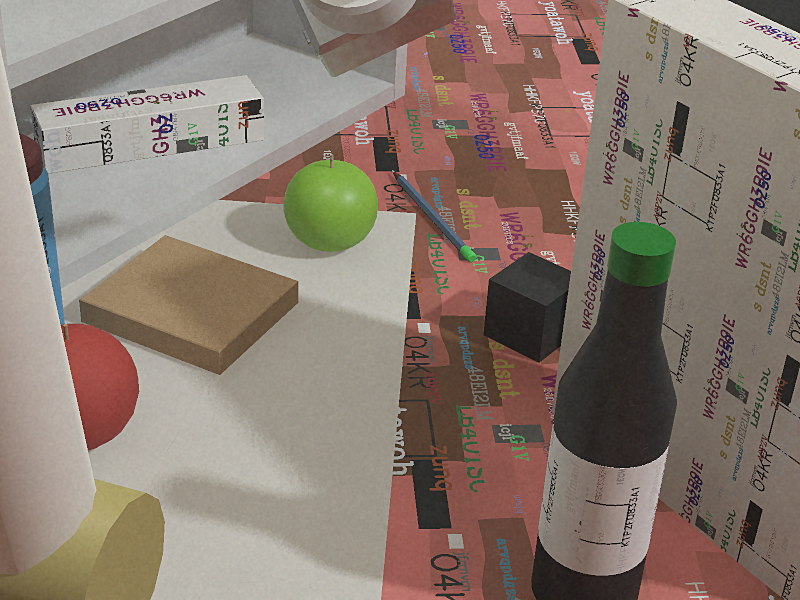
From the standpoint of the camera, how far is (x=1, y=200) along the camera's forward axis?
1.383ft

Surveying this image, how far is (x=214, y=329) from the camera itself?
0.939 m

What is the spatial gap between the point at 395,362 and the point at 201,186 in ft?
0.822

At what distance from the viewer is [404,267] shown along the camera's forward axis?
3.441 ft

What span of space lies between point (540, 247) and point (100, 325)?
0.340 meters

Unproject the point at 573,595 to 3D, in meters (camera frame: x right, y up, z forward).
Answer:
(0.093, -0.158, 0.753)

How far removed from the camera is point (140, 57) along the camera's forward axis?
123.1 cm

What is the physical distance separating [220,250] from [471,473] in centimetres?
30.0

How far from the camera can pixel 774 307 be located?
723mm

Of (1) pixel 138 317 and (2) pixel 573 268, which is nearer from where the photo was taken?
(2) pixel 573 268

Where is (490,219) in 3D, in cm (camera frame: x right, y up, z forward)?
(7.2, 6.4, 111.2)

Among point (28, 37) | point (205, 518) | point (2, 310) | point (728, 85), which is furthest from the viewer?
point (28, 37)

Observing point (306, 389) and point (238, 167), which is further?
point (238, 167)

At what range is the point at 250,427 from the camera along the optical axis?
2.916 feet

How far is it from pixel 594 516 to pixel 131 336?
377mm

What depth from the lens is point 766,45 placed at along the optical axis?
0.708 m

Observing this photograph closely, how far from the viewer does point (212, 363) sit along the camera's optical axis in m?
0.928
